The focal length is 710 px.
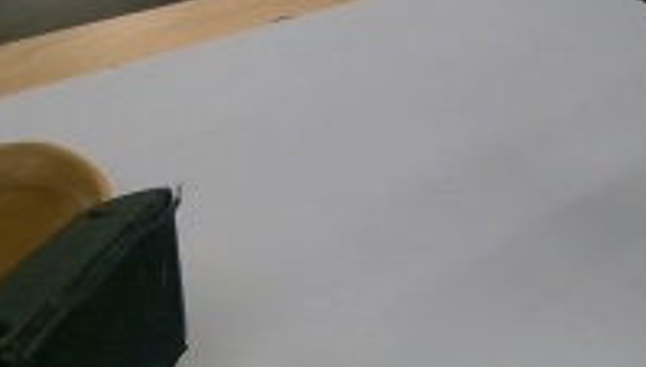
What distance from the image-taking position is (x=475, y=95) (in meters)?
0.427

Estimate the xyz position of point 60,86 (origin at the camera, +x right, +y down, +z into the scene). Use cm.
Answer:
(-14.7, -5.5, 41.4)

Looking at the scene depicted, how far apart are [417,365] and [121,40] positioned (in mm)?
329

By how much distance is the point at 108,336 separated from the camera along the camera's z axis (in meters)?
0.079

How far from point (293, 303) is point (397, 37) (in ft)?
0.814

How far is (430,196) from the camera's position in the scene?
352 mm

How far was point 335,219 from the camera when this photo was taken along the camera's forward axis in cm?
33.7

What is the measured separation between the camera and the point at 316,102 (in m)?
0.414

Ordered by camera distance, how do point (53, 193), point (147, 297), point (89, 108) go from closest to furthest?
point (147, 297)
point (53, 193)
point (89, 108)

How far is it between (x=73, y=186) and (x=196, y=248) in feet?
0.277

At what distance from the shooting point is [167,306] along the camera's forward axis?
0.308 feet

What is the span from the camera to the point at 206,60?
1.458 ft

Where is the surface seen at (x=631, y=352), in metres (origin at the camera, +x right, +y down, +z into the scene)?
(0.127, 0.070, 0.278)

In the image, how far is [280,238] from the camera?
0.325 metres

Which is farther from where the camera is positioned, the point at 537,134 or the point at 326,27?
the point at 326,27

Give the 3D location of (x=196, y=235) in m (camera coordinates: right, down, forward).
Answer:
(-0.056, 0.023, 0.325)

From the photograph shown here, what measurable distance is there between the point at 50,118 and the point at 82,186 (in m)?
0.166

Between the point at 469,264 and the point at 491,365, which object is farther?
the point at 469,264

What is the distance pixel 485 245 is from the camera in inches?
12.81

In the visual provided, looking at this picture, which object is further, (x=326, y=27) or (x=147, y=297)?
(x=326, y=27)

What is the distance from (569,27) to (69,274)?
19.52 inches

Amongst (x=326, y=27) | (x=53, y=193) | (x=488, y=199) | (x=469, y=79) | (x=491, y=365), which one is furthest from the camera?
(x=326, y=27)

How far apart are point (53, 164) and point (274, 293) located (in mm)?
103
